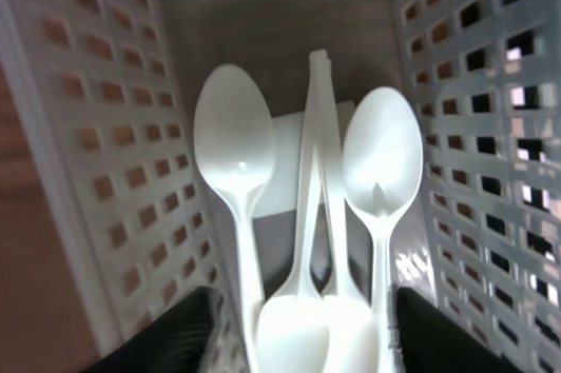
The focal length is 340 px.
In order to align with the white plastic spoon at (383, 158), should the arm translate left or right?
Right.

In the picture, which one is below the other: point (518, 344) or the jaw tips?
Point (518, 344).

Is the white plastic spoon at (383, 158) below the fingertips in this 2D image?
No.

